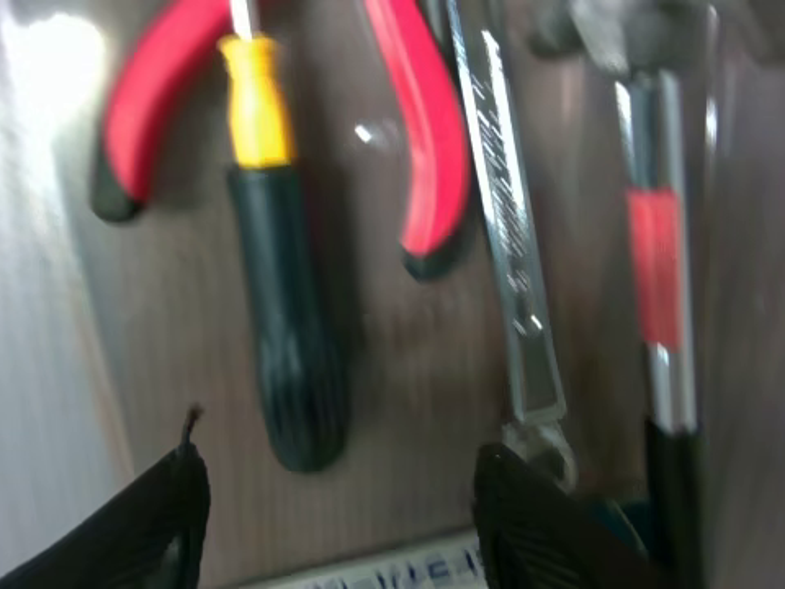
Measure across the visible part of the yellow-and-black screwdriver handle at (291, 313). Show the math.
True size ≈ 10.0 cm
Opposite edges: (251, 39), (315, 470)
Apparent size = √((315 − 251)² + (470 − 39)²) = 436 px
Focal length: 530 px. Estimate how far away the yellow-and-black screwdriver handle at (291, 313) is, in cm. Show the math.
Depth = focal length × true size ÷ apparent size = 530 × 10.0 ÷ 436 = 12.2 cm
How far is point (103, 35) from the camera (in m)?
0.117
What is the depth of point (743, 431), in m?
0.159
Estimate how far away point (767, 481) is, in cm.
16.5
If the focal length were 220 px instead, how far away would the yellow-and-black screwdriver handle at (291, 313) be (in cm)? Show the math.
Depth = focal length × true size ÷ apparent size = 220 × 10.0 ÷ 436 = 5.0 cm
